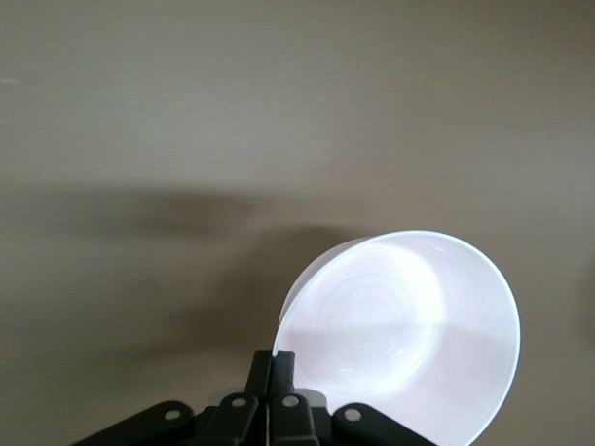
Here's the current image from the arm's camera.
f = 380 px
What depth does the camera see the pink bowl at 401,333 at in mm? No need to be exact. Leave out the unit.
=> 206
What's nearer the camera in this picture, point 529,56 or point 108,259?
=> point 108,259
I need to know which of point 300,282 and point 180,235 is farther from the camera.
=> point 180,235
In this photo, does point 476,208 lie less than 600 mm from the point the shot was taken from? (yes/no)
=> yes
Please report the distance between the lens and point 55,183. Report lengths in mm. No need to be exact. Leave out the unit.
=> 228
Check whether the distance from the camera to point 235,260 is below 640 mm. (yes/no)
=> yes
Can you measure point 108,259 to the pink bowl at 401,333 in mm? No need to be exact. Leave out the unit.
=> 186
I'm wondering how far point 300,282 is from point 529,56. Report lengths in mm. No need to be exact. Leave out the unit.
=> 257
